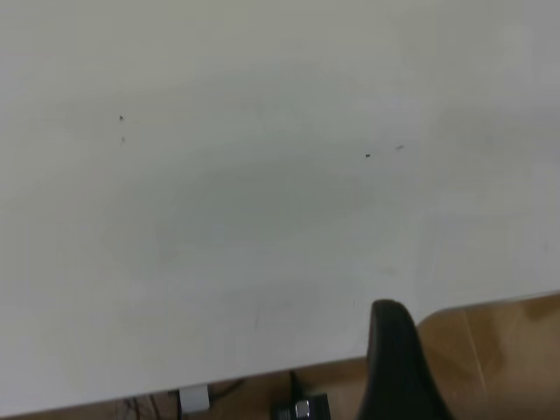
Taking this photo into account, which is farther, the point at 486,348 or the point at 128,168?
the point at 486,348

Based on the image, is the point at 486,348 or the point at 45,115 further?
the point at 486,348

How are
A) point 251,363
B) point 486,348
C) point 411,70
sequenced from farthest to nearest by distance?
point 486,348 > point 411,70 > point 251,363

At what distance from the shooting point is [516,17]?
0.486m

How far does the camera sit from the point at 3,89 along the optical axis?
470mm

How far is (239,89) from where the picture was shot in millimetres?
468

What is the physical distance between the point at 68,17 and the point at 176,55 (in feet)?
0.353

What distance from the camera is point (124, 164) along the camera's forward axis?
1.470 ft

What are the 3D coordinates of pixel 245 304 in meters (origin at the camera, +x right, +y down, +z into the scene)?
(-0.031, 0.068, 0.412)

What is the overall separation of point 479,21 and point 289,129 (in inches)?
7.91

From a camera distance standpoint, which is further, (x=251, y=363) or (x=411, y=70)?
(x=411, y=70)

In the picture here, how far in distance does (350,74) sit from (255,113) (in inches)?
3.58

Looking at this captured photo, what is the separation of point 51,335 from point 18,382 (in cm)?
3.9

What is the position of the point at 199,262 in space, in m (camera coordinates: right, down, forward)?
(-0.068, 0.037, 0.422)

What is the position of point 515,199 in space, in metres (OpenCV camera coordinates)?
(0.185, -0.013, 0.435)

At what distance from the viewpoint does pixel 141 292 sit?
1.363ft

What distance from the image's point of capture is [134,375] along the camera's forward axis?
39.7 centimetres

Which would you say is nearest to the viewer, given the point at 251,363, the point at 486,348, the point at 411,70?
the point at 251,363

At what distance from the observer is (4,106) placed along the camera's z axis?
466mm

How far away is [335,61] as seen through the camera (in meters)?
0.476

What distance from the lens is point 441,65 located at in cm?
47.3

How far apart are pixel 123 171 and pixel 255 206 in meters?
0.114

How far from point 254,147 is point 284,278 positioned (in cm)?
11.5
